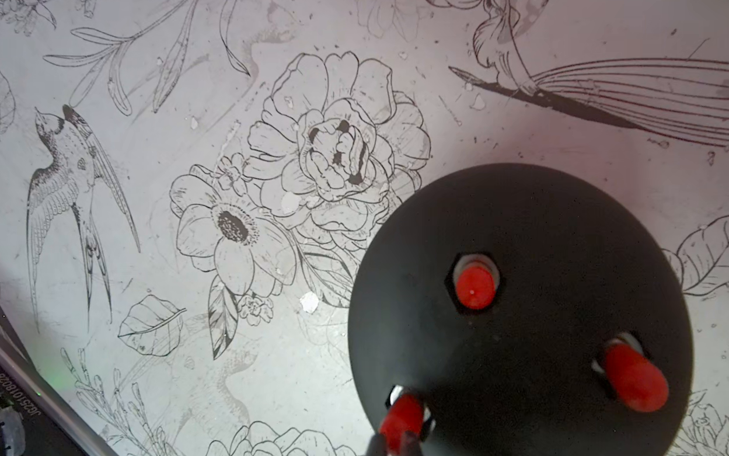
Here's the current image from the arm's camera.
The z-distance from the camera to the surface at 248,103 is 24 centimeters.
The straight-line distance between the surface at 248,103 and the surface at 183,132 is 5 centimeters.
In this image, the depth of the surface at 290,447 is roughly 25 centimeters.
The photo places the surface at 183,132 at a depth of 26 centimeters.
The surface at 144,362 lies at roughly 28 centimeters from the camera.
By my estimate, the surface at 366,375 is 12 centimeters from the camera.
